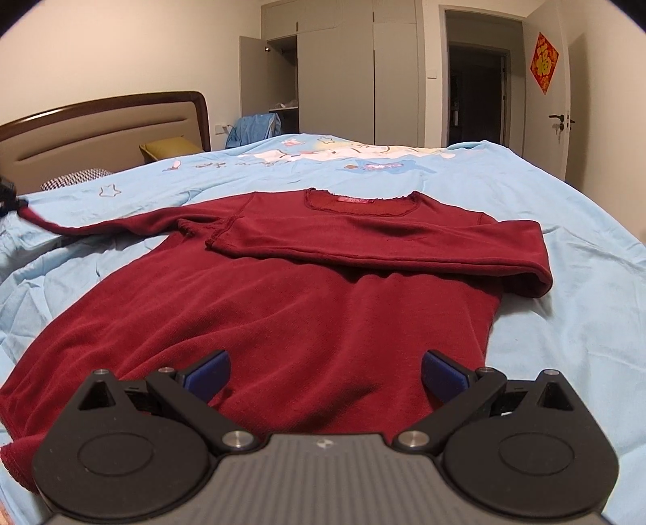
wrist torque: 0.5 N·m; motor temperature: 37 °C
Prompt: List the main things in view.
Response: A red long-sleeved top, a bed with a light blue sheet and a headboard, a yellowish cushion, a wardrobe, an open door with a red decoration, and a black gripper.

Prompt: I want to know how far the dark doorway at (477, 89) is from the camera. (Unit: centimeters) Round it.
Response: 328 cm or so.

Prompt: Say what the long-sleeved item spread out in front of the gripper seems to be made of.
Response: Soft knitted fabric

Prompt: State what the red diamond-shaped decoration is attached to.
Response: The red diamond-shaped decoration is on the white open door.

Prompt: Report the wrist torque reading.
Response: 0.5 N·m

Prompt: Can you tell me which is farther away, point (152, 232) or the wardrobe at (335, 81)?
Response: The wardrobe at (335, 81) is further away.

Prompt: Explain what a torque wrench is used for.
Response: A torque wrench is used to tighten a bolt or nut to a specific torque.

